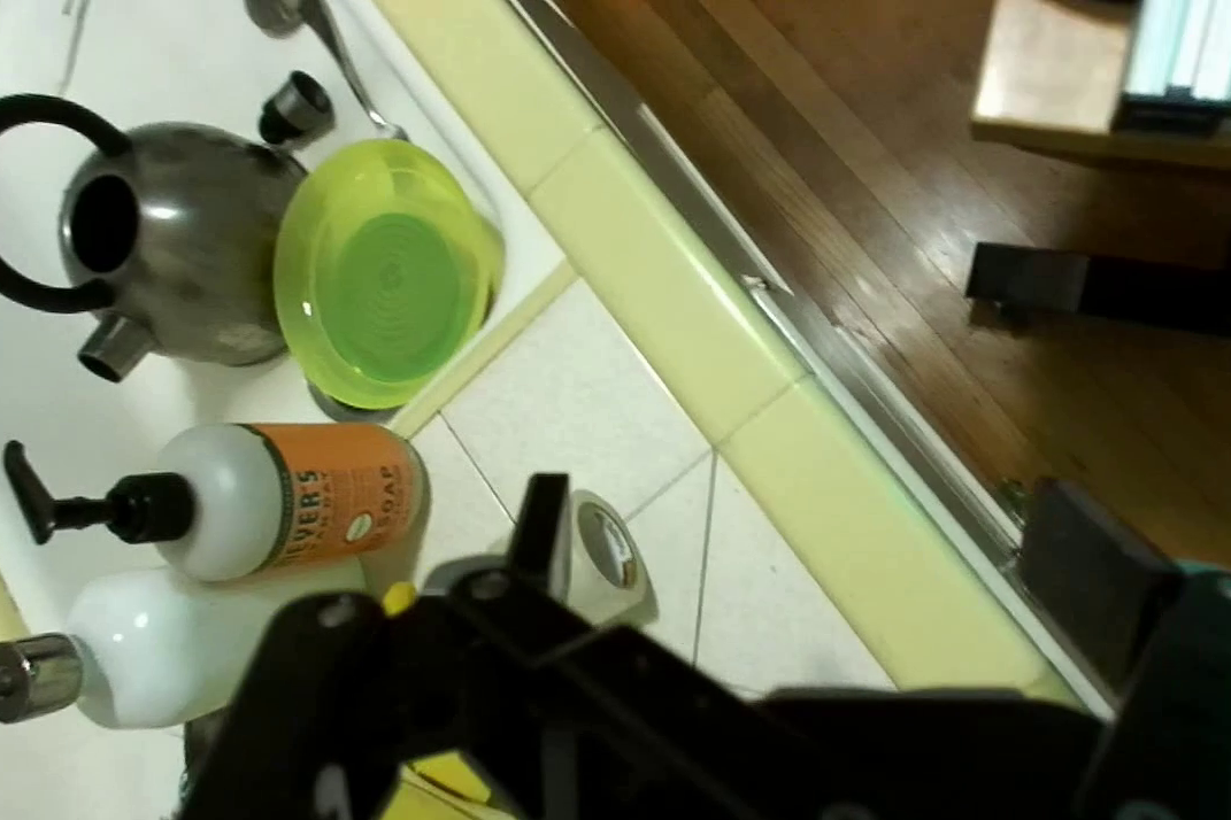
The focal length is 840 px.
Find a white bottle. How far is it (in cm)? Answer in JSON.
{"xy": [146, 662], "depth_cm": 34.6}
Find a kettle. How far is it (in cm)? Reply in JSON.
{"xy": [182, 191], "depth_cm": 59.6}
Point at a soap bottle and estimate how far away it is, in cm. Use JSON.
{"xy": [274, 497], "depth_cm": 35.2}
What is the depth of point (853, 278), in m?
1.279
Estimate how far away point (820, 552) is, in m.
0.368
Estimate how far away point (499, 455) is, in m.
0.436
